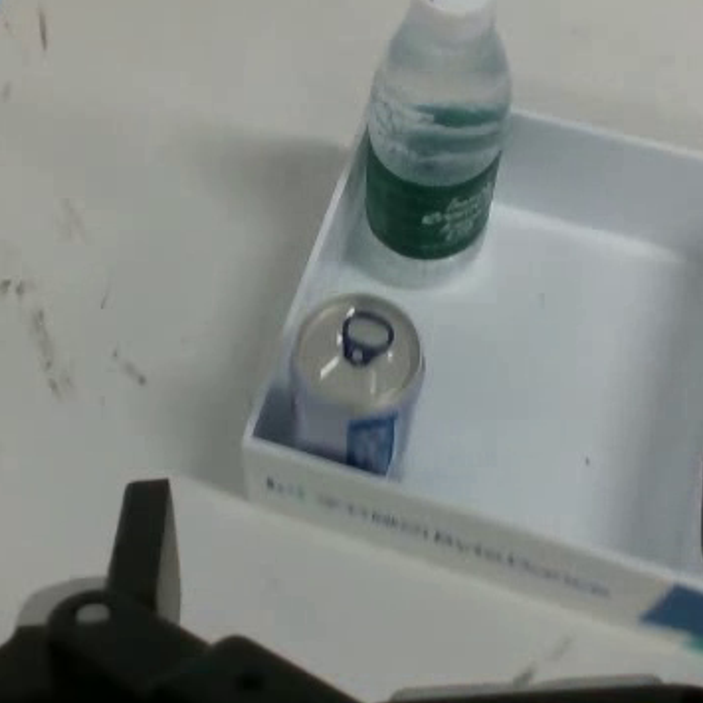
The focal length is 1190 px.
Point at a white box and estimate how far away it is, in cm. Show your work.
Pixel: (664, 301)
Edge pixels: (524, 590), (652, 142)
Span in the image = sqrt((652 - 524)^2 + (590 - 142)^2) = 466 px
Physical span: about 21.0 cm
Distance = focal length * physical span / span in the image = 1190 * 21.0 / 466 = 53.6 cm
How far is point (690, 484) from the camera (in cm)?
55.2
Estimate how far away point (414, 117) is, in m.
0.49
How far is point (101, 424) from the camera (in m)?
0.58
